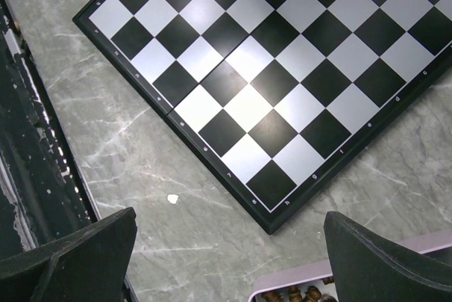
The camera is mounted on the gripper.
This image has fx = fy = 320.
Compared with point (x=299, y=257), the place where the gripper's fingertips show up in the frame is higher.
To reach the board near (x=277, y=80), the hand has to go right.
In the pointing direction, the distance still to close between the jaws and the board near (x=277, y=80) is 167 mm.
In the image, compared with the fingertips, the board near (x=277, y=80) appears higher.
